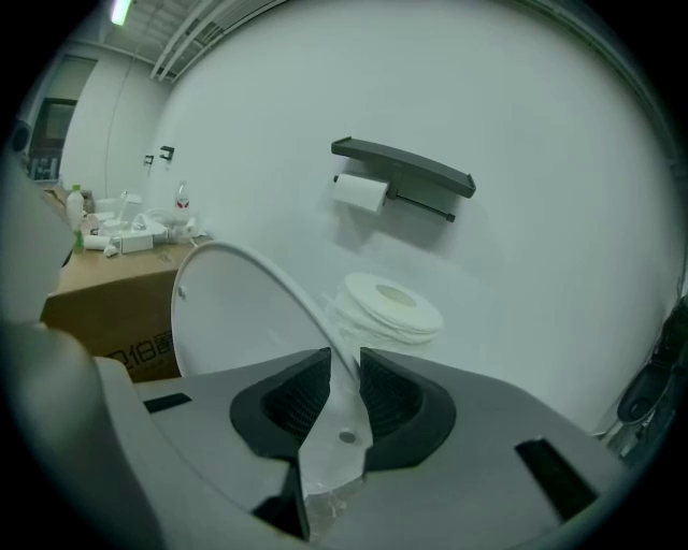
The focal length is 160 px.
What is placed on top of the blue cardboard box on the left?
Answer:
The box is brown; bottles and assorted white items are on it.
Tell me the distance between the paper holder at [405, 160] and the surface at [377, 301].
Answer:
Approximately 26.3 centimeters.
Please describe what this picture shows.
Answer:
A gripper holds part of a white toilet lid or seat in front of a white wall with a mounted paper holder, while a cardboard box with assorted items on top stands to the left.
